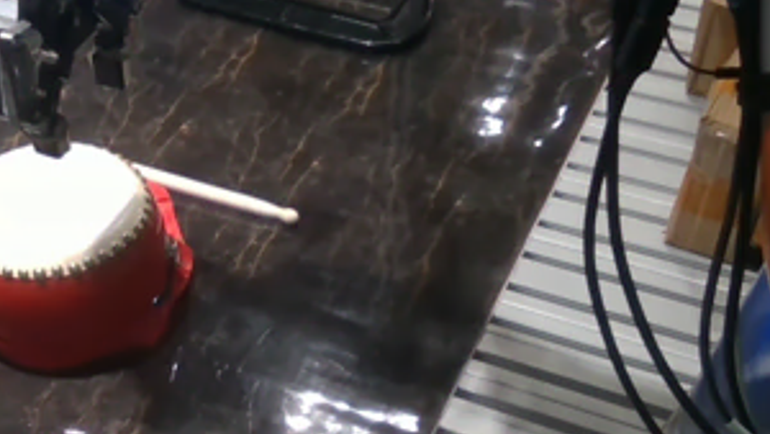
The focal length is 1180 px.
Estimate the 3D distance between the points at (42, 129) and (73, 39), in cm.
6.3
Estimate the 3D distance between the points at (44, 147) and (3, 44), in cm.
8.7
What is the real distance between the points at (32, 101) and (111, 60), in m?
0.115
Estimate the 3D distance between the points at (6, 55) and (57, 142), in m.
0.084
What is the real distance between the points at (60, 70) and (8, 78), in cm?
3.8
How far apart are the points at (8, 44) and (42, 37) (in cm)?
2.9
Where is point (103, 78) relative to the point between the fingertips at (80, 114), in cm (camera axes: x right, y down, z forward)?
1.4, -3.2, 2.5
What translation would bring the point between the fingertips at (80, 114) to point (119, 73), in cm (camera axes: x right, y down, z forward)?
2.6, -3.3, 1.4
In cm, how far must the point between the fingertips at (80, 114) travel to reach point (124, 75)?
4.6
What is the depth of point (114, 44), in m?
0.840
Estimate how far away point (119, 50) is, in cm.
84.1
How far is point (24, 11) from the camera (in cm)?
74.4
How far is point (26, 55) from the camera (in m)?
0.735
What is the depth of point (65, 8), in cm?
76.0
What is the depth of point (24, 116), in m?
0.760
